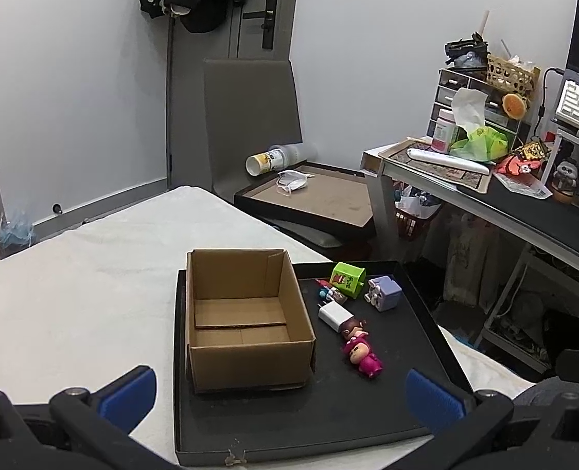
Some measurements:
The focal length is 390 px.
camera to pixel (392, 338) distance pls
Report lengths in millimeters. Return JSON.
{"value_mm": 575}
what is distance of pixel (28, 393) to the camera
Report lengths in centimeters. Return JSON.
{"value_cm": 40.2}
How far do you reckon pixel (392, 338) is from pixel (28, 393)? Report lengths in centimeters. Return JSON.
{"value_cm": 55.4}
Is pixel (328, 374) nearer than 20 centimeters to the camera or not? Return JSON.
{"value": false}
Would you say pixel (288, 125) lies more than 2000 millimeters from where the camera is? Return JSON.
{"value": false}
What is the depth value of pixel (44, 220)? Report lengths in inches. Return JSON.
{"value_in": 58.9}
